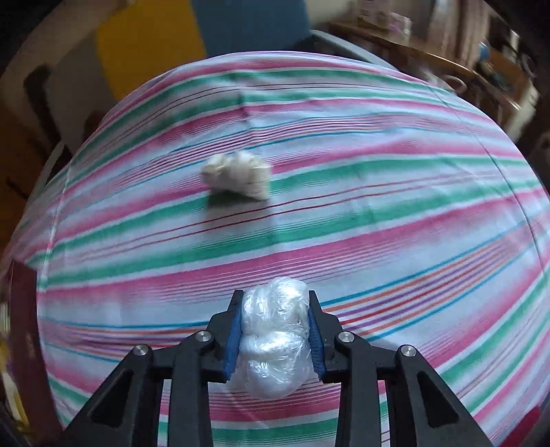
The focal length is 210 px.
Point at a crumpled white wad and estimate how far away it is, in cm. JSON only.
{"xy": [239, 175], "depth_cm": 14.2}
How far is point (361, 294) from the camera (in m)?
0.124
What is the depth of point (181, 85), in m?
0.196
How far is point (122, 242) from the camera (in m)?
0.162
